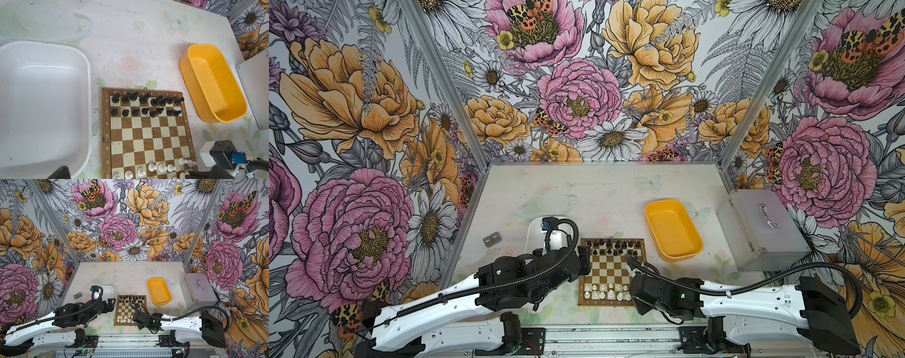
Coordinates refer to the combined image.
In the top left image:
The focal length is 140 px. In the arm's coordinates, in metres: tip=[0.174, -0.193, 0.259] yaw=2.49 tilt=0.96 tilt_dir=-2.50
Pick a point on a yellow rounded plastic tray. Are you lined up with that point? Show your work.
Yellow rounded plastic tray: pixel (187, 75)
Going straight down, the gripper lands at: (95, 169)
Offset right in the picture ≈ 0.248 m
Offset up in the picture ≈ 0.246 m
Picture right, in the arm's axes = (cos(yaw), sin(yaw)) = (cos(2.49), sin(2.49)) = (-0.795, 0.606)
Picture up, in the arm's axes = (-sin(yaw), cos(yaw)) = (-0.606, -0.795)
Move = offset right × picture right + offset up × picture up = 0.248 × (-0.795, 0.606) + 0.246 × (-0.606, -0.795) = (-0.346, -0.045) m
New position = tip + move = (0.174, -0.193) + (-0.346, -0.045) = (-0.172, -0.238) m
Distance to move = √((-0.346)² + (-0.045)²) = 0.349 m
Lined up (within 0.02 m)? 0.349 ≥ 0.02, so no
